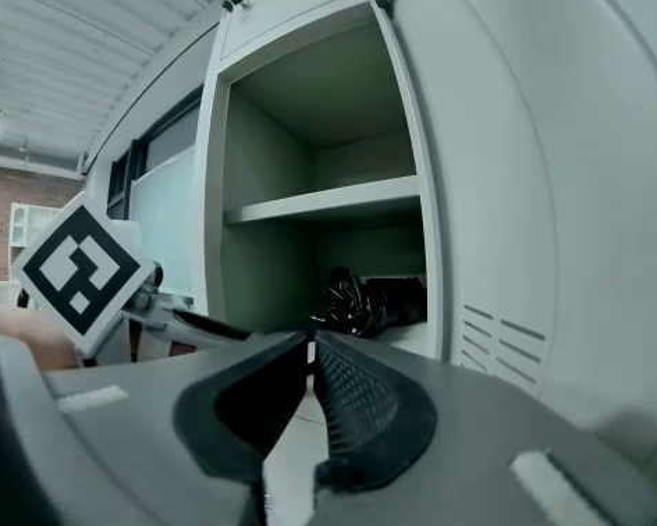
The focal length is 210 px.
1. From the camera's point of view, is pixel x=167, y=370 or pixel x=128, y=287 farther away? Answer in a sentence.
It would be pixel x=128, y=287.
2. Camera distance of pixel x=375, y=153? Report lengths in m. Tell me briefly.
Roughly 0.509 m.
3. From pixel x=128, y=287, how far is pixel x=167, y=370? Report lengths in m. Tell me briefly.
Looks like 0.062 m.
4. Out of pixel x=479, y=359 and pixel x=464, y=331, which one is the farther away? Tell me briefly.
Looks like pixel x=464, y=331.
5. What is the distance between the camera and pixel x=297, y=419? Report lengths in m. Answer in a sentence.
I'd estimate 0.202 m.
6. Camera-to-pixel x=222, y=235 range? Report lengths in m. Tell me briefly.
0.261 m.
7. How much is the distance from pixel x=375, y=153 to pixel x=479, y=359? Report lengths in m. Tell me briefly.
Somewhere around 0.529 m.
